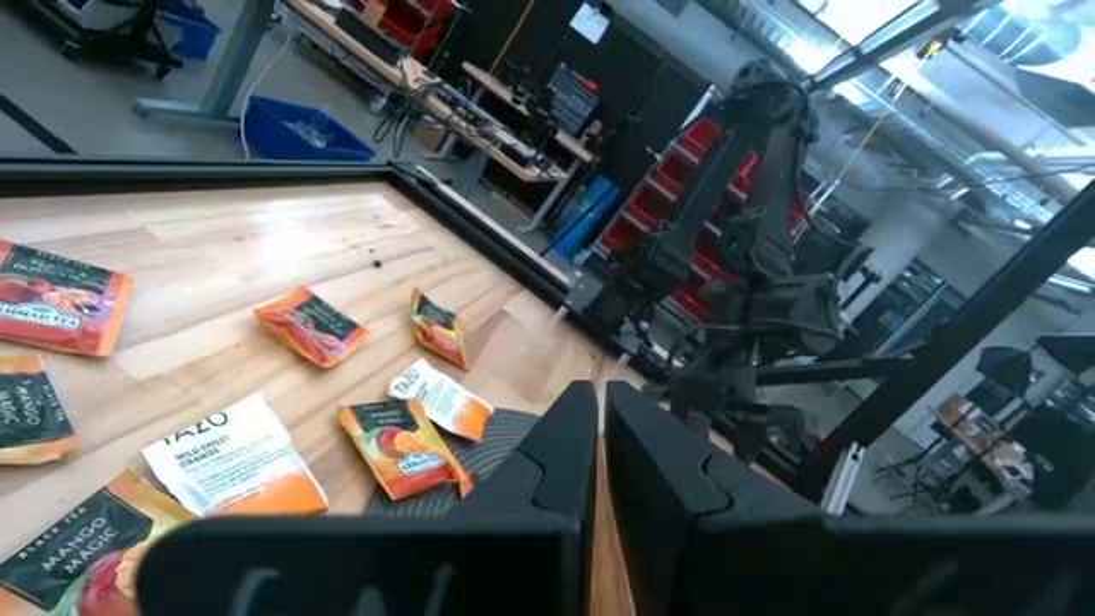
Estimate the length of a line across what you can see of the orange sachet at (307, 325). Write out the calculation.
Physical size ≈ 6.7 cm
Endpoints: (273, 301), (350, 355)
Size in pixels = sqrt((350 - 273)^2 + (355 - 301)^2) = 94 px
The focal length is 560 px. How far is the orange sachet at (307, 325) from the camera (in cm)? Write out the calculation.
Distance = focal length * physical size / size in pixels = 560 * 6.7 / 94 = 39.9 cm
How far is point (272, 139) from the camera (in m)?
2.636
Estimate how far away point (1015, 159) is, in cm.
399.2
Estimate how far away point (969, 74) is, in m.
3.938
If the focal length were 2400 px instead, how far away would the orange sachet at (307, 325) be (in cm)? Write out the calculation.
Distance = focal length * physical size / size in pixels = 2400 * 6.7 / 94 = 171.1 cm
